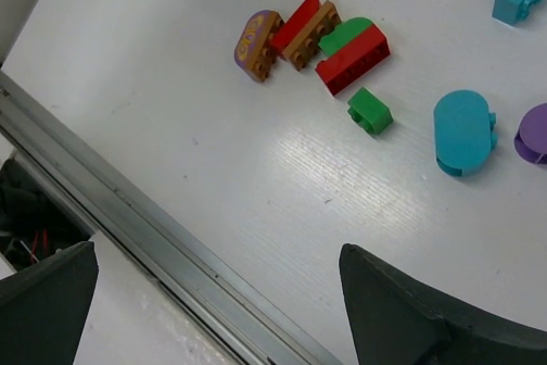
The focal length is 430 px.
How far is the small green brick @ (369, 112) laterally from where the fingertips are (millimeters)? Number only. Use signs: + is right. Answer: 120
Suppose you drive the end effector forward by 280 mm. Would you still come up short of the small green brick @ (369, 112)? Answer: nope
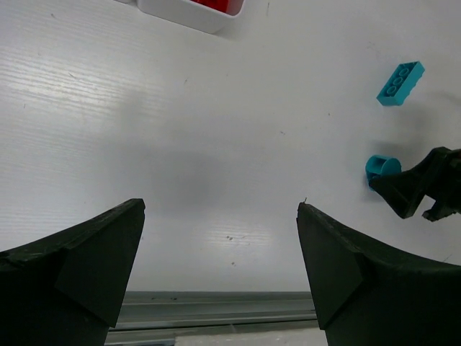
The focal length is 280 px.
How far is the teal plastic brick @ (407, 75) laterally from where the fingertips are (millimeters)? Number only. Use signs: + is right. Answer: 257
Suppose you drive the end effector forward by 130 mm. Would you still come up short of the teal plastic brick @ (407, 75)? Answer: yep
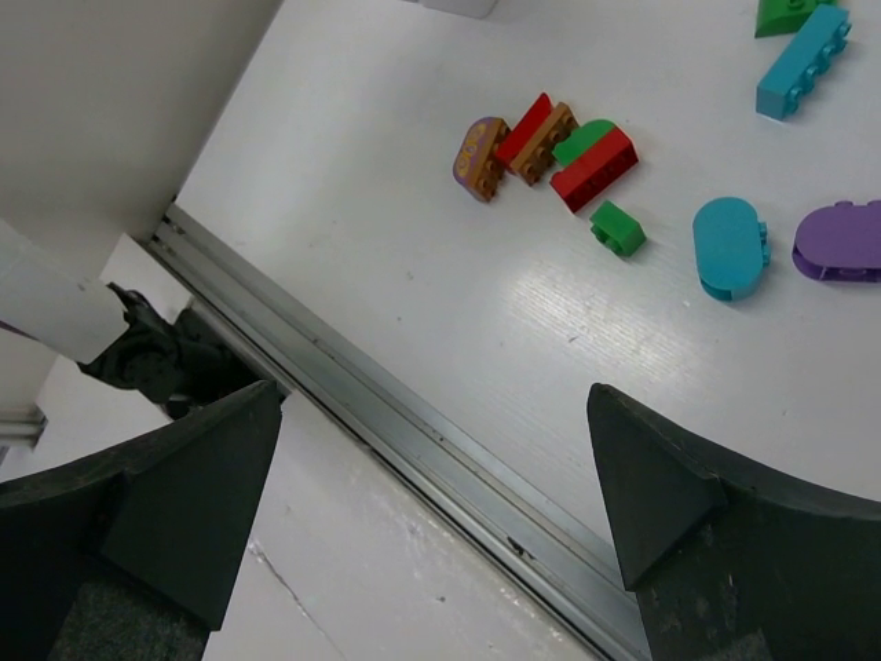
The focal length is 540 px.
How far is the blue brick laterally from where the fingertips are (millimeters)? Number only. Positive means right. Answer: 240
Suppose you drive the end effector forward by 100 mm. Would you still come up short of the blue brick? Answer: yep
